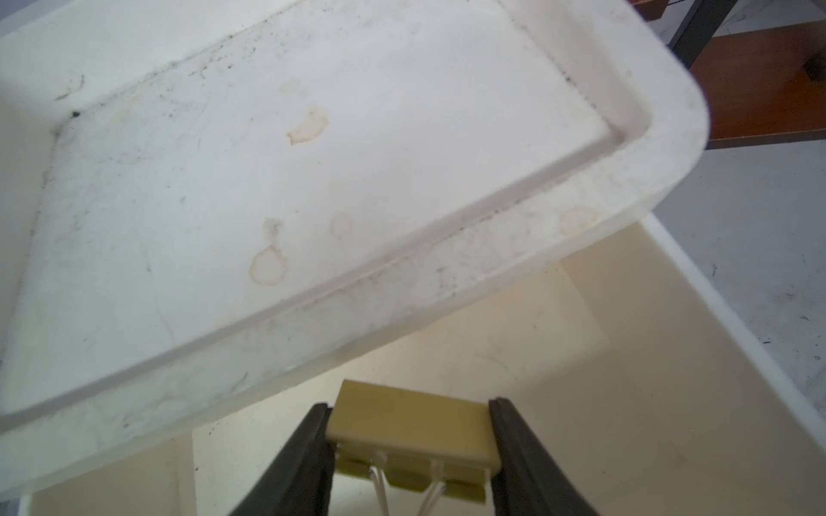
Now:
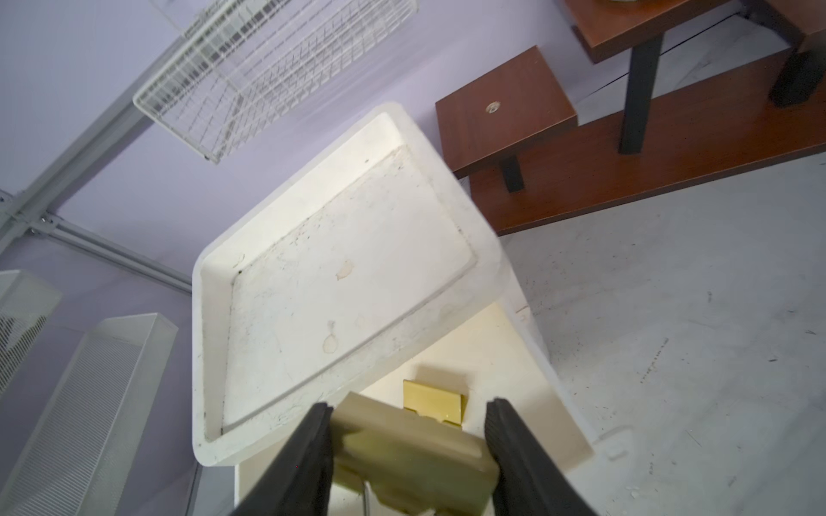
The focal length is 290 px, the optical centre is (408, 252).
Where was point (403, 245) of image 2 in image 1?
[441, 94]
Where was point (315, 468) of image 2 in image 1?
on the gripper
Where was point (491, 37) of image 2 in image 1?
out of view
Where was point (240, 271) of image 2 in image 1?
[77, 113]
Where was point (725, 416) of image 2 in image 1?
hidden
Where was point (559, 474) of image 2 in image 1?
on the gripper
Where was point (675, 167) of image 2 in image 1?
hidden
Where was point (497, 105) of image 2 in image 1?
out of view
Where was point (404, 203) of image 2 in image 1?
[439, 25]
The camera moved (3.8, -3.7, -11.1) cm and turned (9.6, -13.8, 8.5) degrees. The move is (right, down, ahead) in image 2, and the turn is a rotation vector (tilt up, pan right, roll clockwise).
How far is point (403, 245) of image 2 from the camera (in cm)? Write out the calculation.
In image 1: (441, 94)
Lens distortion: small, but non-square pixels can throw off triangulation
Estimated depth ~ 22.9 cm
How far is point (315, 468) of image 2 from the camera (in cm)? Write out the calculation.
In image 1: it moves with the camera, so can't triangulate
Estimated depth ~ 7.8 cm
